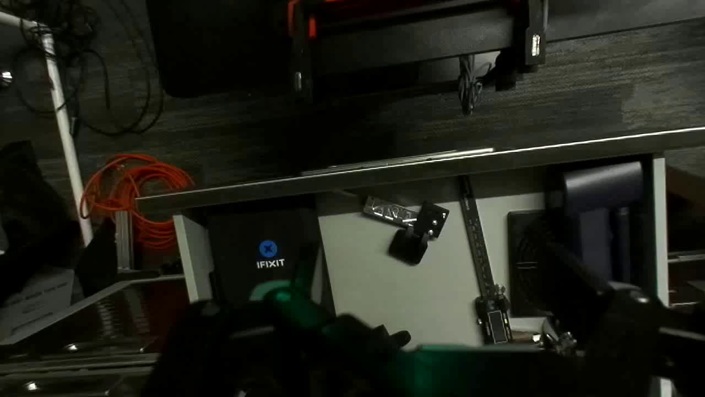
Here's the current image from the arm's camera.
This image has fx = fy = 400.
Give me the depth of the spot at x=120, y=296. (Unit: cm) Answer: 116
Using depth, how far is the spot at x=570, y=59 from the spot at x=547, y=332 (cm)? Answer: 105
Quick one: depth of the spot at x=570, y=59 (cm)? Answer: 122
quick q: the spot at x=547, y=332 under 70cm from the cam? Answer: Yes.
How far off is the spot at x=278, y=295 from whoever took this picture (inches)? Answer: 4
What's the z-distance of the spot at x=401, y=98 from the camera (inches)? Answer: 51
